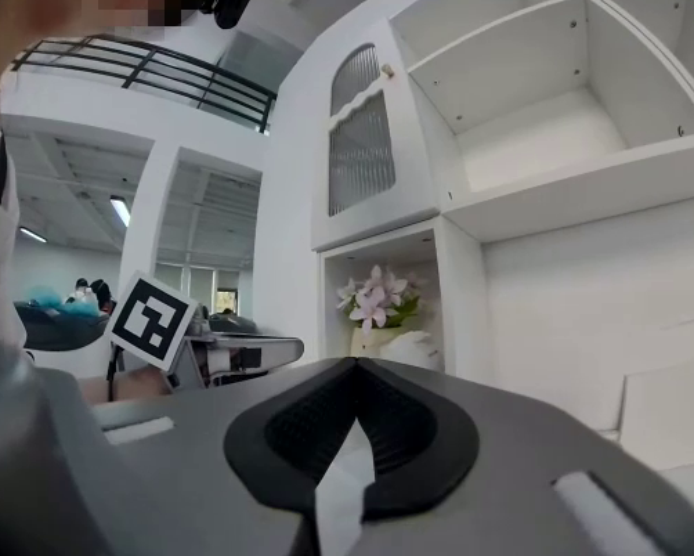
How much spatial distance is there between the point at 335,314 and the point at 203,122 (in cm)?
210.4

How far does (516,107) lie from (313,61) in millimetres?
1864

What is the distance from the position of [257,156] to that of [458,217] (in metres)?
2.053

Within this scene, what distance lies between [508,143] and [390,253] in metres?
0.396

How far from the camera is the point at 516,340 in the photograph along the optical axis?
1.159ft

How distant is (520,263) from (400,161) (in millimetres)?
323

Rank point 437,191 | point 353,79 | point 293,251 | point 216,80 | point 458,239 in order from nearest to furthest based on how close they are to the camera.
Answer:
point 437,191, point 458,239, point 353,79, point 293,251, point 216,80

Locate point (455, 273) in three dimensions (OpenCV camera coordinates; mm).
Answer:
(147, -4, 263)

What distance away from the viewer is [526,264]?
0.344 metres

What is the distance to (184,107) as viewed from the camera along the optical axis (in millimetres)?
1228

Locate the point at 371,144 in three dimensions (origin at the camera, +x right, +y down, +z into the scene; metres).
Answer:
(0.045, -0.254, 0.349)

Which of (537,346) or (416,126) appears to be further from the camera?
(537,346)

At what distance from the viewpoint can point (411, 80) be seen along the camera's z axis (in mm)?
288

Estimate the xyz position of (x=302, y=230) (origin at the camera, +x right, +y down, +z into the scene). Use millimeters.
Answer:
(-227, -236, 1020)

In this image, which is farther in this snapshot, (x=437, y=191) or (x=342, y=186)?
(x=342, y=186)

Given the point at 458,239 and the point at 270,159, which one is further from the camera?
the point at 270,159

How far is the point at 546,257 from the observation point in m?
0.313

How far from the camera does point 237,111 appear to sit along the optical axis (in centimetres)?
172.0

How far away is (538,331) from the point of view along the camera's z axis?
322 mm

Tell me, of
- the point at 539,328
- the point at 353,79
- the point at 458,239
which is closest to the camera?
the point at 458,239

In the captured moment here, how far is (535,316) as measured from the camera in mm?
328

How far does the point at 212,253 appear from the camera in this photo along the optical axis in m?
4.395

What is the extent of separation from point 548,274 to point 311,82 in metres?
1.804
